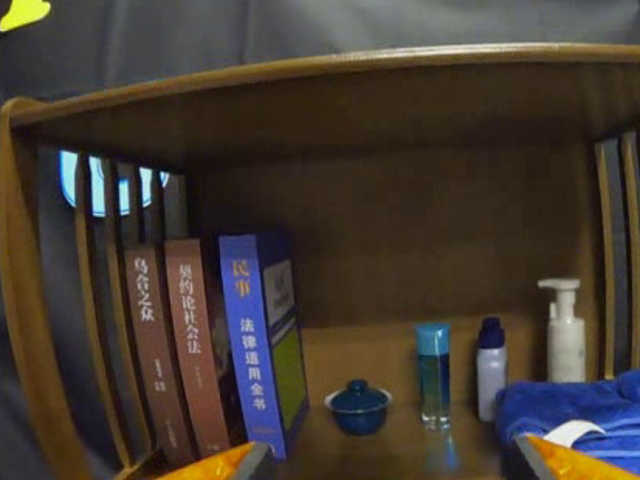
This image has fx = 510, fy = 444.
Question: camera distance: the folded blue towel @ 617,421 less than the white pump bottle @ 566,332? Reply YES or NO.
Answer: YES

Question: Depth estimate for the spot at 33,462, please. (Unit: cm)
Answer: about 106.4 cm

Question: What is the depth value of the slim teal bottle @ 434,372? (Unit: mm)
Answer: about 560 mm

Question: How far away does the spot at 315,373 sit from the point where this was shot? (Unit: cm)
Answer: about 67.7 cm

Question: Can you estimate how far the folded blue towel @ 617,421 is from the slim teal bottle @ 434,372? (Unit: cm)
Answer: about 23.9 cm

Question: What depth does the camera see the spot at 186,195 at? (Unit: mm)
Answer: about 671 mm

